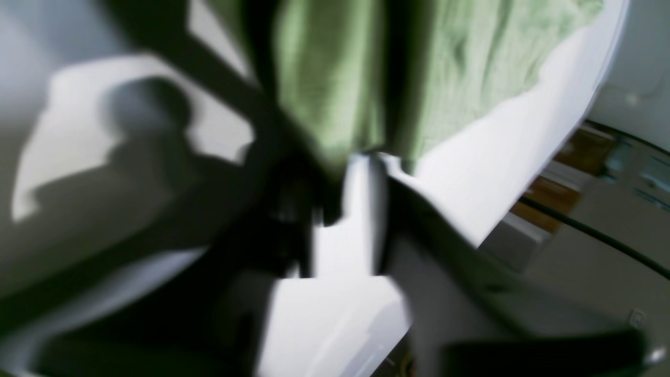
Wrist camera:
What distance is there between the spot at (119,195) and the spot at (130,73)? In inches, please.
That's roughly 1.2 in.
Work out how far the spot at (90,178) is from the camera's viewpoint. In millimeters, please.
I'd say 66 mm.
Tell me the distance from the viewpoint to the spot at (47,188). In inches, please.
Approximately 2.4 in.
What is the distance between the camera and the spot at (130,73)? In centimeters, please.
Somewhere near 6.1 cm.
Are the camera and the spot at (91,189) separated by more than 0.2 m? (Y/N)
N.
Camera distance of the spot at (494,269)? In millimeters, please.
Estimated at 63 mm.
